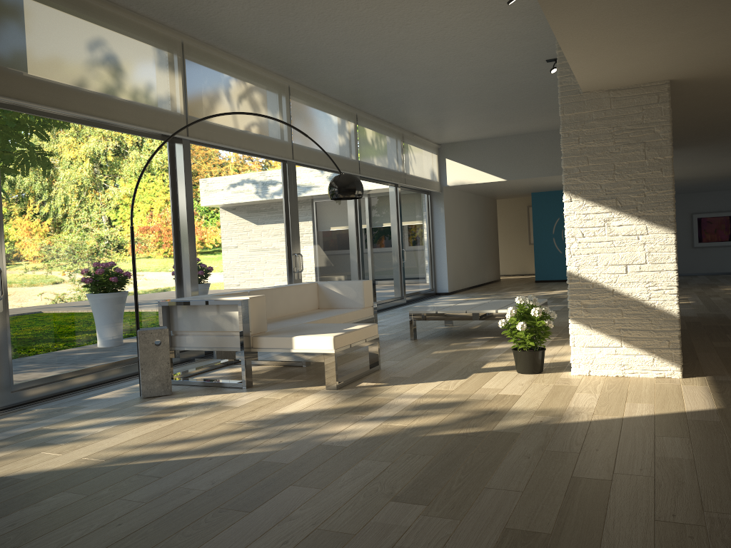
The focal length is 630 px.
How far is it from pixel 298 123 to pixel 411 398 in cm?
467

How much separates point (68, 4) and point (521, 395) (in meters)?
4.27

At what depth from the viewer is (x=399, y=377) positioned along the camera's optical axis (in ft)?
15.4

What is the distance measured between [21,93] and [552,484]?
413 centimetres

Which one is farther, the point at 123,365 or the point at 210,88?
the point at 210,88

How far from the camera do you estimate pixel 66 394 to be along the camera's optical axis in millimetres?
4646

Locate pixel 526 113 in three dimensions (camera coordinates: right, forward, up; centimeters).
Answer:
(259, 1017, 246)

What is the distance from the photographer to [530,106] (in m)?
9.72

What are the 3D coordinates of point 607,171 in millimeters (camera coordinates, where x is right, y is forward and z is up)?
(1642, 4289, 639)

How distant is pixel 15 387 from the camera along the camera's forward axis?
172 inches

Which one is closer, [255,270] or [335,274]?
[255,270]

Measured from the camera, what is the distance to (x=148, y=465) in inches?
115

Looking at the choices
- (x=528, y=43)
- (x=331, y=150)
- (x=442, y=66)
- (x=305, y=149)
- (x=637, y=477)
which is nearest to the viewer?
(x=637, y=477)

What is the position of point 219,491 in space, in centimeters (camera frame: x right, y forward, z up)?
(-59, 255, -91)

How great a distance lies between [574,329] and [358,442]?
202cm

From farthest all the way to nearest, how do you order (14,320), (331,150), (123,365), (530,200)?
(530,200)
(331,150)
(123,365)
(14,320)

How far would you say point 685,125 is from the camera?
5.82 metres

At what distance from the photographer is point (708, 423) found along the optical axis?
3.13 metres

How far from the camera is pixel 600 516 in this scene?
2.13m

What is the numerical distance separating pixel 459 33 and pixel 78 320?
14.3 ft

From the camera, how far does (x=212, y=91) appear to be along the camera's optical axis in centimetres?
622

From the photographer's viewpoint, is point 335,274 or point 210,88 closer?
point 210,88

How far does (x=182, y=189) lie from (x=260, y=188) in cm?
131
